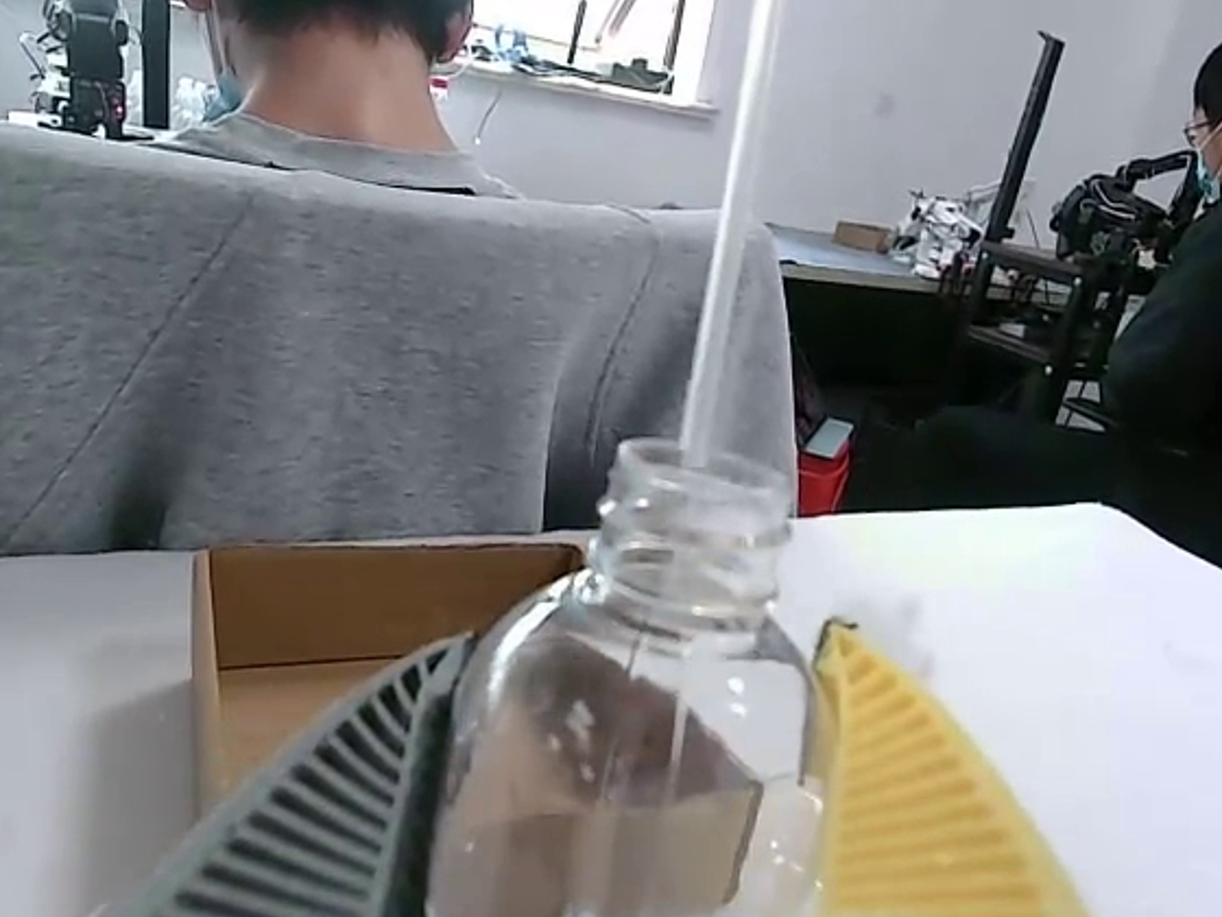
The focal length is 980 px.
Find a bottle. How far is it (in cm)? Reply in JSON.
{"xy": [627, 717], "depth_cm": 10.4}
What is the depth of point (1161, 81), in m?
2.951
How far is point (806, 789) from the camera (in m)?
0.106
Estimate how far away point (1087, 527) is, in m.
0.666
